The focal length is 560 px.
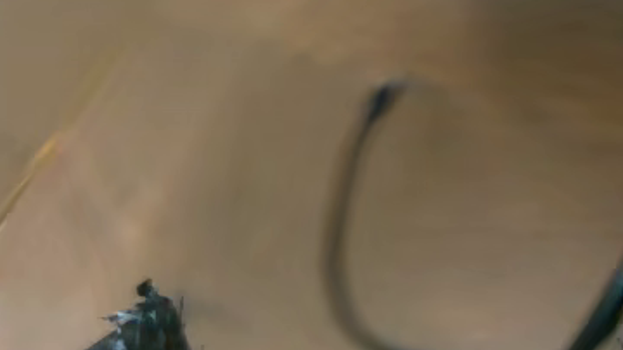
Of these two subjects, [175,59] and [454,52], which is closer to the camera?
[454,52]

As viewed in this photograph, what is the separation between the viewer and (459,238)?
272mm

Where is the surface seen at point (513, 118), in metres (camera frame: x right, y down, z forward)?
(0.104, -0.029, 0.277)

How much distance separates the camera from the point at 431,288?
0.271m

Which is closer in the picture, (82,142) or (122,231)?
(122,231)

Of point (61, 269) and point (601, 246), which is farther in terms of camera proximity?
point (61, 269)

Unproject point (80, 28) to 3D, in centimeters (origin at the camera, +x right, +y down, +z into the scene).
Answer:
(-31.1, -20.1, 79.9)

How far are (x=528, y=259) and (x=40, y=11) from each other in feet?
2.410

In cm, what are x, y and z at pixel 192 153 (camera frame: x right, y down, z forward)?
(-10.3, -2.0, 51.9)

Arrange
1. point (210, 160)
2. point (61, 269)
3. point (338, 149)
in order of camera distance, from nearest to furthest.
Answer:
1. point (338, 149)
2. point (210, 160)
3. point (61, 269)

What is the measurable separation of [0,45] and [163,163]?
36.3 centimetres

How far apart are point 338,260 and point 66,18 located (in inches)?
24.68

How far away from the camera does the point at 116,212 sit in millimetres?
582

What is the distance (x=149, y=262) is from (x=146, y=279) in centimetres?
1.5

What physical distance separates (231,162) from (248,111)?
0.048m

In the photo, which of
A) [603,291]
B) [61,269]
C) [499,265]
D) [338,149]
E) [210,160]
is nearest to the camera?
[603,291]

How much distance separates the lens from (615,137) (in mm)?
232

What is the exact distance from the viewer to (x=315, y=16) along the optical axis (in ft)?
1.549

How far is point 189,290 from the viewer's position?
426mm

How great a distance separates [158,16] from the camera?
0.780 metres

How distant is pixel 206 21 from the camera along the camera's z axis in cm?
64.8

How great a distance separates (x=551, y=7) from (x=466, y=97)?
6.8cm

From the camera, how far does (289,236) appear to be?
14.54 inches
